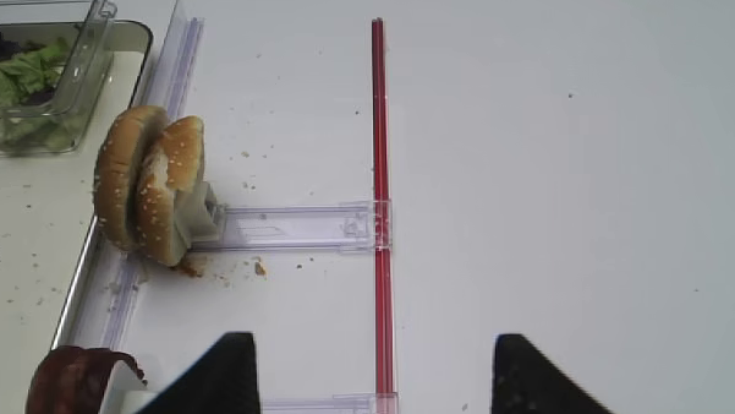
<question>How far must the fingertips go to be at the red strip?</question>
<answer>Around 9.2 inches, I'd say.</answer>
